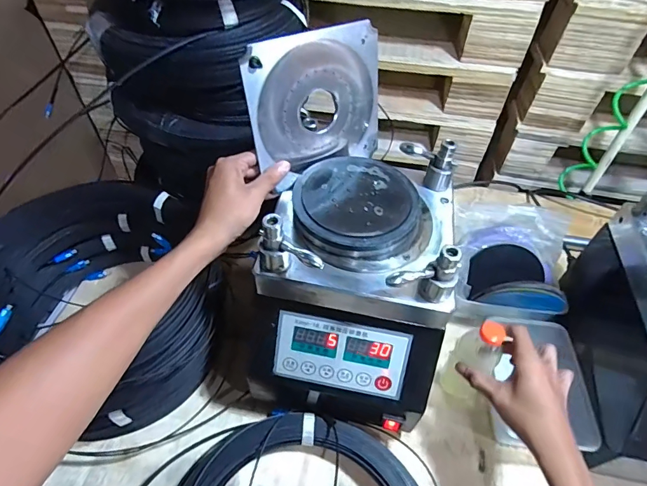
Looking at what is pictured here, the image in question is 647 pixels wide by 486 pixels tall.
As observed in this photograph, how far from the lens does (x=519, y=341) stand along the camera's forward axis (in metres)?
0.463

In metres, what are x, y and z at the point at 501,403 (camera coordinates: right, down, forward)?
(0.192, 0.173, 0.432)

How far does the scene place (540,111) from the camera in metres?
0.848

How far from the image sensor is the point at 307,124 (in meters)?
0.506

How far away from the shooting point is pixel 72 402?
0.959 ft

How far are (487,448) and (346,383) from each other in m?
0.238

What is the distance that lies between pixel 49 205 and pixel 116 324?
34.5 cm

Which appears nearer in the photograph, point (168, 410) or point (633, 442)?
point (633, 442)

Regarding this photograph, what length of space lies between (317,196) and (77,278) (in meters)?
0.463

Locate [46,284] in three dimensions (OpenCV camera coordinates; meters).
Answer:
(-0.431, 0.064, 0.625)

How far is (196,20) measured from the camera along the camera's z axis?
1.780ft

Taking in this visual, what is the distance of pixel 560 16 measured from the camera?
2.471 feet

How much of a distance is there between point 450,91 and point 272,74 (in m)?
0.559

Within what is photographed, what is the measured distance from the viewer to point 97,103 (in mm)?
1070

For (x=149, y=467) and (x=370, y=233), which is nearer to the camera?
(x=370, y=233)

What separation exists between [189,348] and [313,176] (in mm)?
264

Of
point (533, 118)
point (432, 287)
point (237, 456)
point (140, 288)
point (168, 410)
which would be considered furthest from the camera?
point (533, 118)

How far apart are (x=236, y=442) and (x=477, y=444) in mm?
324

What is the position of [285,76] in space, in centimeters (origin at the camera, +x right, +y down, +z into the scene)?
(-4.1, -18.2, 43.9)

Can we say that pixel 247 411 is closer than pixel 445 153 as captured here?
No

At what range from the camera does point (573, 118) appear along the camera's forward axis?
2.754 feet

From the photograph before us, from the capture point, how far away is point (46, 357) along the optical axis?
29.1 centimetres

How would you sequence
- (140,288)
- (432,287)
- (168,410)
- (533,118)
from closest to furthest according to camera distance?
(140,288), (432,287), (168,410), (533,118)
